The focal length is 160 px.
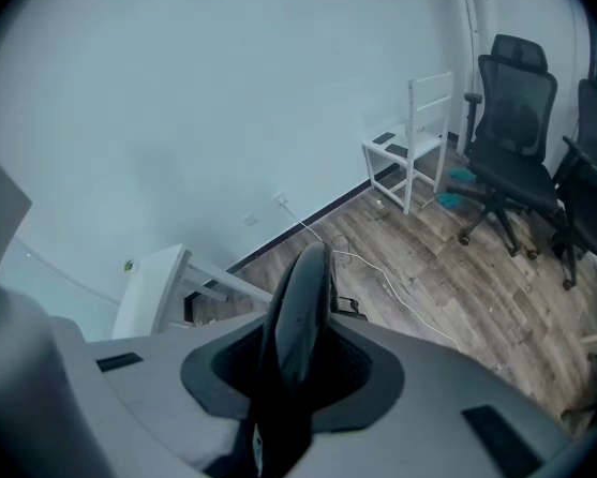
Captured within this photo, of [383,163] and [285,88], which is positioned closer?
[285,88]

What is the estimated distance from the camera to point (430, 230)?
2.957ft

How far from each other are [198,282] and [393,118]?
210.3 centimetres

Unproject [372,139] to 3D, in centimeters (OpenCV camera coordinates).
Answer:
(50.6, -67.0, 93.6)

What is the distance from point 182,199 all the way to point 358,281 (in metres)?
1.164

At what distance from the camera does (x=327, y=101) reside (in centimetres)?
71.8

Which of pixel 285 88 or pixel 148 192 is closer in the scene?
pixel 285 88

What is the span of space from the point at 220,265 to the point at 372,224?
49.10 inches

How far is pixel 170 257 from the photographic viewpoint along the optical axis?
1.794ft

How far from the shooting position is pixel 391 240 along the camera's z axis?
38.98 inches

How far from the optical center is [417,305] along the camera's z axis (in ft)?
2.450

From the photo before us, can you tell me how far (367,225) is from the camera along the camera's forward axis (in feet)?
3.681

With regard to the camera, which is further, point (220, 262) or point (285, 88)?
point (220, 262)

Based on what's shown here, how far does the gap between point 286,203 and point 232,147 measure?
0.511m

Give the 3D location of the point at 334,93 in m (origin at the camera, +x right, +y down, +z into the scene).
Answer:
(0.204, -0.803, 0.697)

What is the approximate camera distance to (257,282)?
4.131 ft

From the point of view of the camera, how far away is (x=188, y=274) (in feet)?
4.055

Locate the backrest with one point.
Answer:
[518, 96]
